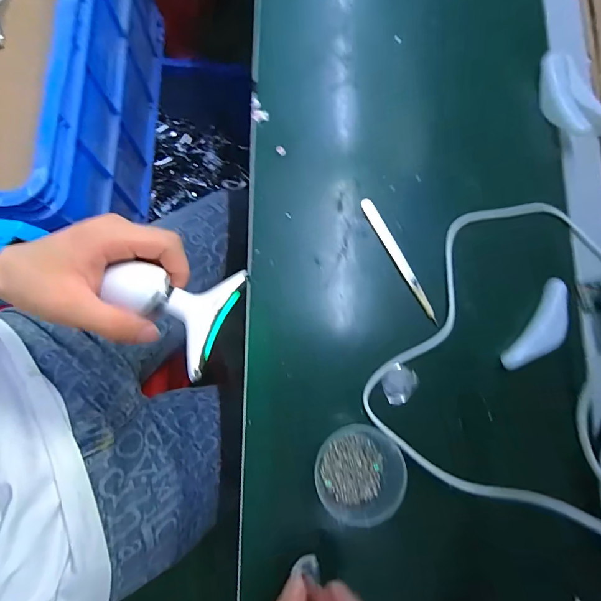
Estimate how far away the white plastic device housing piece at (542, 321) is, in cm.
33.9
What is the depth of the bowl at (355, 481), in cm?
30.0
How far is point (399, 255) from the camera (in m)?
0.35
